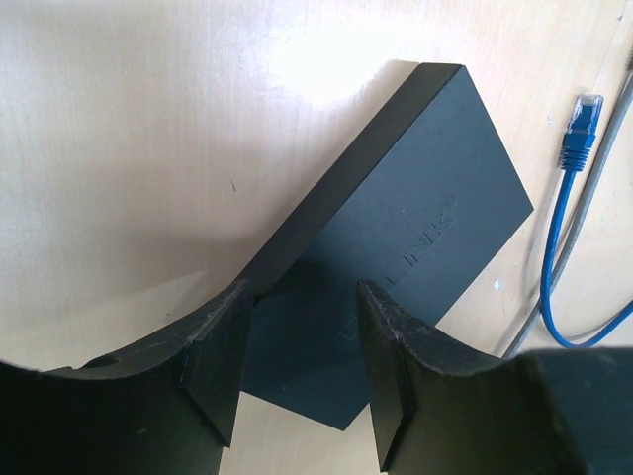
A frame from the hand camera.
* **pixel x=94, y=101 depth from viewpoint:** 12.0 centimetres
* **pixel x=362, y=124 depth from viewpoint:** 16.7 centimetres
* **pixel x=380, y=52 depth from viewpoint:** 15.7 centimetres
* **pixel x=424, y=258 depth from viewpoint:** 16.4 centimetres
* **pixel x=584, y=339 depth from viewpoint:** 37.7 centimetres
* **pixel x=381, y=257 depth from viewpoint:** 15.3 centimetres
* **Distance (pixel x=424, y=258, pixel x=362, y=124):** 6.4 centimetres
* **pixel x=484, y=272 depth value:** 25.3 centimetres
